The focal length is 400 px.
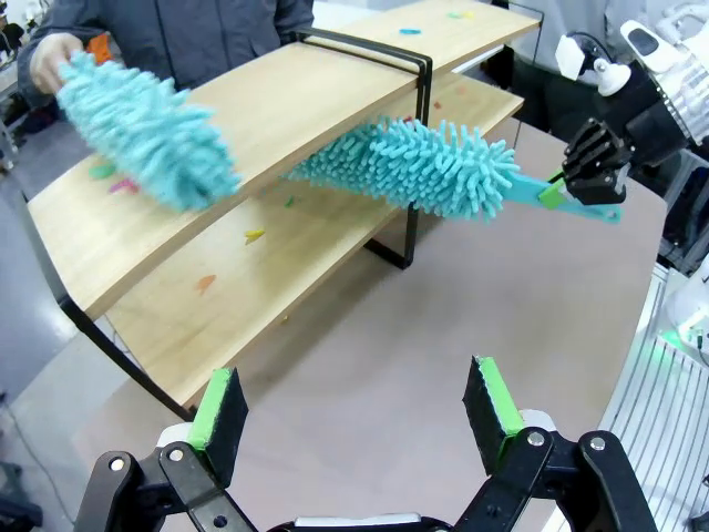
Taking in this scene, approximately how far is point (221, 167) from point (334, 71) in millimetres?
212

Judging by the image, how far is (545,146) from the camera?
0.88 m

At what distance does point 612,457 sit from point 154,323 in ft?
1.52

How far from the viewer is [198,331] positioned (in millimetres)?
424

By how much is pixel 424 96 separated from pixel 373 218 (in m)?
0.17

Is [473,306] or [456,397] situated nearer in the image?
[456,397]

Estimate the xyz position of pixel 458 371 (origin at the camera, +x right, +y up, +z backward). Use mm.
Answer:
(149, -144, -553)

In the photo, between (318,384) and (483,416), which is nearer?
(483,416)

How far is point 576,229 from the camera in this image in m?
0.71

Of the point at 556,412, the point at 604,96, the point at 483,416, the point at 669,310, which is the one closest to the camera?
the point at 483,416

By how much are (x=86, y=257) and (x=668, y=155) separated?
50.9 cm

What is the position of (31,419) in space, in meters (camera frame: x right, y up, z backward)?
(-1.112, -0.508, -0.992)

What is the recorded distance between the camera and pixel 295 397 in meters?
0.54

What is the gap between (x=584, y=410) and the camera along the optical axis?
501 mm

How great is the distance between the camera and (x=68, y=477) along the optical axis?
90.5 centimetres

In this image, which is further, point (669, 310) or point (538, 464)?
point (669, 310)

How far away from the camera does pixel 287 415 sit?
0.52m

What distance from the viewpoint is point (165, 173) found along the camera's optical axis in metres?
0.27

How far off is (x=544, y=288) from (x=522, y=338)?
112 millimetres

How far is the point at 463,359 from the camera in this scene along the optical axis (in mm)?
565

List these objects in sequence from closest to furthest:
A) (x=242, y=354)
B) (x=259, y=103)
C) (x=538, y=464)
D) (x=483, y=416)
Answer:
(x=538, y=464) → (x=483, y=416) → (x=259, y=103) → (x=242, y=354)

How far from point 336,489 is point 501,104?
2.357 feet

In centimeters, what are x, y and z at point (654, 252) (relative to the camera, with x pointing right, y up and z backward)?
(62.6, 4.1, -67.5)
